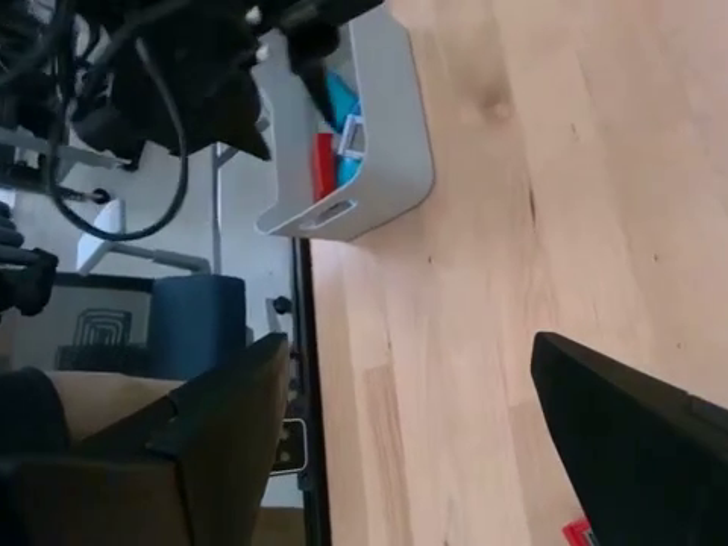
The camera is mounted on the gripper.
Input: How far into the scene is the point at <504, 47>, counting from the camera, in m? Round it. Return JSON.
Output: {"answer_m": 0.35}
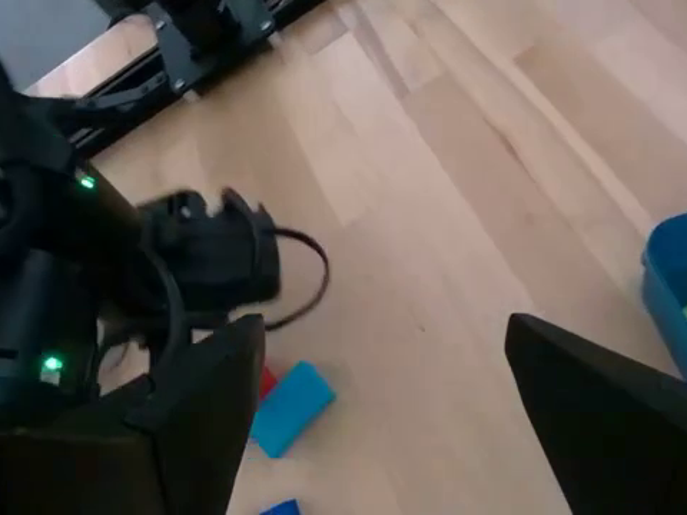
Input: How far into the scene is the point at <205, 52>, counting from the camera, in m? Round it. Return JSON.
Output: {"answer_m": 0.48}
